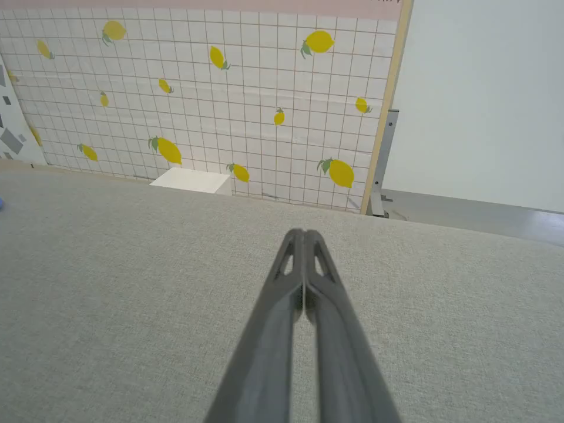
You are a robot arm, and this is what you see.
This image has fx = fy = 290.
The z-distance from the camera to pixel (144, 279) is 28.8 cm.
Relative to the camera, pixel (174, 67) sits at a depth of 84.7 cm.
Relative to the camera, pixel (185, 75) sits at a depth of 85.3 cm.
